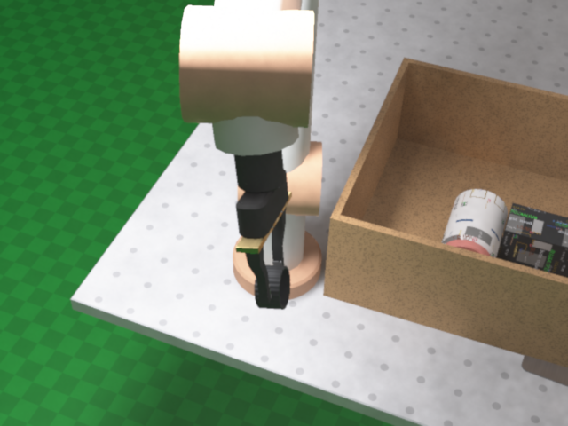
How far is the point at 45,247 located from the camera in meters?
2.548

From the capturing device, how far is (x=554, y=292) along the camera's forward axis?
1.214m

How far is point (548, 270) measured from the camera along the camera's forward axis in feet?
4.614

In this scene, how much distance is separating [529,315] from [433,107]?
1.481 ft

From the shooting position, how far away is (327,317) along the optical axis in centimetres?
136.0

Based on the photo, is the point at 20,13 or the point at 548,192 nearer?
the point at 548,192

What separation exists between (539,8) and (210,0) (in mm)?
1724

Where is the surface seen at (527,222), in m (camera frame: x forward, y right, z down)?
(1.395, 0.371, 0.014)

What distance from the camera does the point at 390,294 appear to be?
1.332 meters

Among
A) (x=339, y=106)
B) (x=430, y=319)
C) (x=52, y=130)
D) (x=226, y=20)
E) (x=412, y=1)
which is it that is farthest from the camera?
(x=52, y=130)

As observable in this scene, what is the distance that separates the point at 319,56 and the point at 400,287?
65.5 centimetres

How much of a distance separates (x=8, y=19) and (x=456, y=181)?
2.254 metres

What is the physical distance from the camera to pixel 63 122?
2919 millimetres

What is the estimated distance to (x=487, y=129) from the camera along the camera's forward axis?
155.8 cm

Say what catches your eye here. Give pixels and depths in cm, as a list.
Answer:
- jar (477, 222): 138.3 cm

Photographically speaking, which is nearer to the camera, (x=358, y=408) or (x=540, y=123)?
(x=358, y=408)

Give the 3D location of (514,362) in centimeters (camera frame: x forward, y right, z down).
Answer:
(131.3, 33.0, 21.4)

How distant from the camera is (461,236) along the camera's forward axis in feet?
4.489
